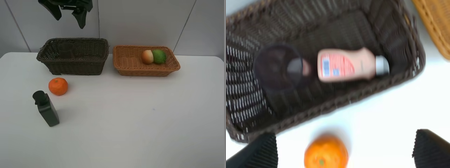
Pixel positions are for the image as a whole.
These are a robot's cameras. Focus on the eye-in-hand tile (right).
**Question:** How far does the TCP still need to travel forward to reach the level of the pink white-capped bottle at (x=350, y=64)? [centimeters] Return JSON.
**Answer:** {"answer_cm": 22.3}

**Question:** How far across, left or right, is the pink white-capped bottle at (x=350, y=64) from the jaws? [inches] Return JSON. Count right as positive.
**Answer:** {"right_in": 0.6}

